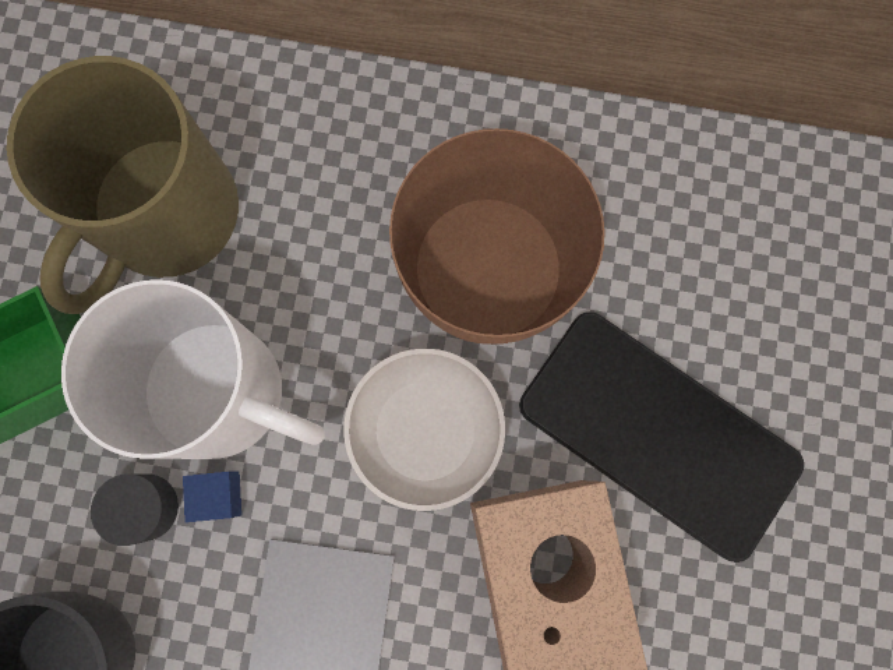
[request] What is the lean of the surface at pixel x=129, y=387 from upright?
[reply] Approximately 1 degree
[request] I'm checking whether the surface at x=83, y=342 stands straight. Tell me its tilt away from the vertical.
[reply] Approximately 1 degree
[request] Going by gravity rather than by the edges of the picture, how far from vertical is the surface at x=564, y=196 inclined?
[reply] Approximately 7 degrees
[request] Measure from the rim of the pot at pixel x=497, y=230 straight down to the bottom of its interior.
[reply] Approximately 7.4 centimeters
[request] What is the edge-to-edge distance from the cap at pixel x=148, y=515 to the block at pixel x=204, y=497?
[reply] Approximately 1.0 centimeters
